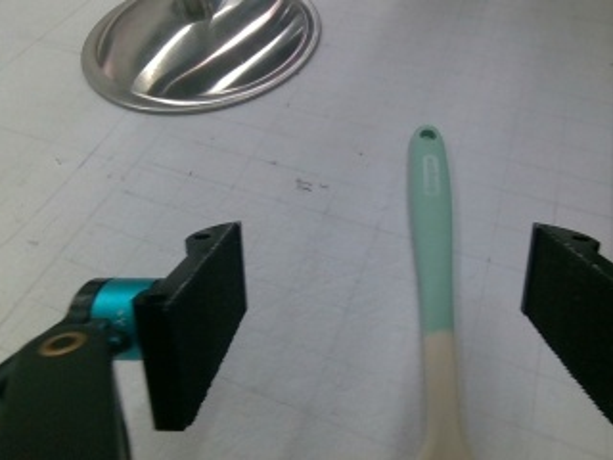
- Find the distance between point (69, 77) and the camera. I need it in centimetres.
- Approximately 26.0 centimetres.
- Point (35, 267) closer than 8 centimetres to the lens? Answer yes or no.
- No.
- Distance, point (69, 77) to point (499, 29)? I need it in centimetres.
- Approximately 26.5 centimetres.
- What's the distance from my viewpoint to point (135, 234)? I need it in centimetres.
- Approximately 19.1 centimetres.
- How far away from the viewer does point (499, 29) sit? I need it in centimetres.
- Approximately 25.2 centimetres.
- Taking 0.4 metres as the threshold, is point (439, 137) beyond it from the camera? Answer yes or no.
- No.
